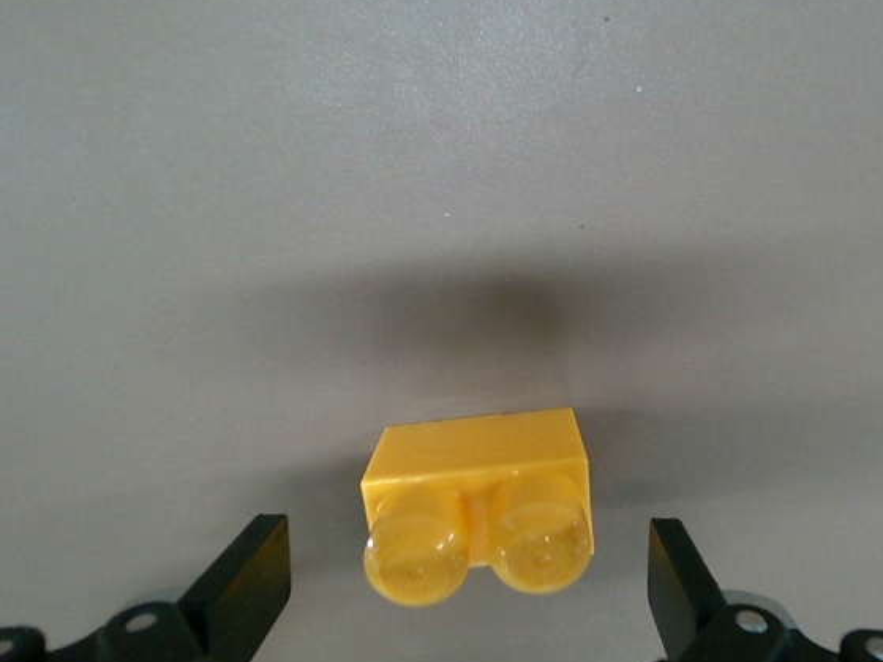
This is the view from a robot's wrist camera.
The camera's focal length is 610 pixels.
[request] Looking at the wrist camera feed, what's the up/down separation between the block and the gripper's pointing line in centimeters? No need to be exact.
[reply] 1 cm up.
